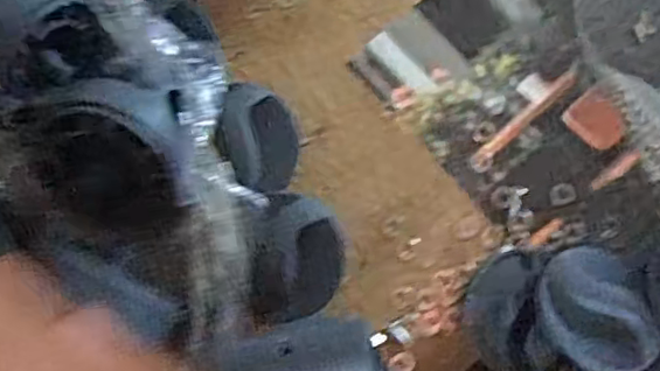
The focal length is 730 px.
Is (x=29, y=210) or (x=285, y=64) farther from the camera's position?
(x=285, y=64)

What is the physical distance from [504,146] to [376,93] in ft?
0.217

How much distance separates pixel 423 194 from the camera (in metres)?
0.345

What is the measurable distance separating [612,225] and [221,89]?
19.0cm

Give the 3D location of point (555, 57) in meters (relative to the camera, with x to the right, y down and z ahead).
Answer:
(0.110, -0.062, 0.361)

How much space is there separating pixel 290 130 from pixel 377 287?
0.276ft

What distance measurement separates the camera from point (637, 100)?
35.7cm

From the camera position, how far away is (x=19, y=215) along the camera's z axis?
0.317 metres

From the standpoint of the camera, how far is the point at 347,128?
1.160ft

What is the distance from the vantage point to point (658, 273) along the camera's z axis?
1.048 ft

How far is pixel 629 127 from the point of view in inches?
13.93

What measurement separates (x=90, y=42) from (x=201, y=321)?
0.425ft

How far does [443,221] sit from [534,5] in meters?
0.119

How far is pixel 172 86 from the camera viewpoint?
311 millimetres

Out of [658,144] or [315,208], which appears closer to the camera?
[315,208]

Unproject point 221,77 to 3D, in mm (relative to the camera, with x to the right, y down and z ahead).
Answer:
(-47, -47, 318)

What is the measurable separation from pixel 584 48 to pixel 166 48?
20.1 centimetres

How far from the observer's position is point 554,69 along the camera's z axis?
0.360m

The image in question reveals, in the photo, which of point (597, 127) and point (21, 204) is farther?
point (597, 127)

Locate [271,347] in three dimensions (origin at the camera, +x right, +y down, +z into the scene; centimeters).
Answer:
(-2.3, 6.5, 28.8)

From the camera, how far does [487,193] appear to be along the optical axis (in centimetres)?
34.6
